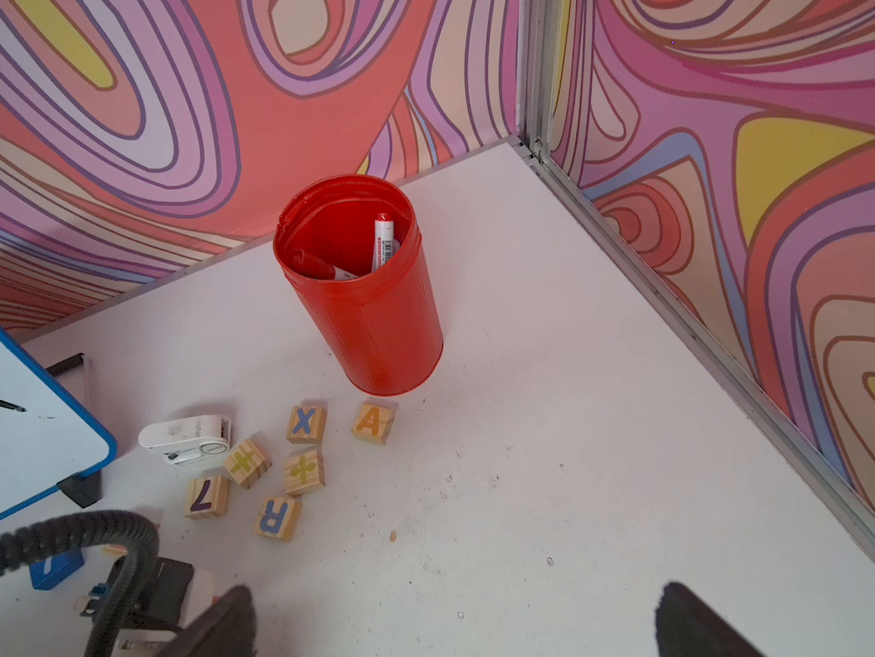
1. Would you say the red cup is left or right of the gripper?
Left
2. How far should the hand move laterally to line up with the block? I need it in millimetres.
82 millimetres to the left
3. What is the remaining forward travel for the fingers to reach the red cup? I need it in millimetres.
218 millimetres
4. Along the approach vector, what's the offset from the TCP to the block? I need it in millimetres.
260 millimetres
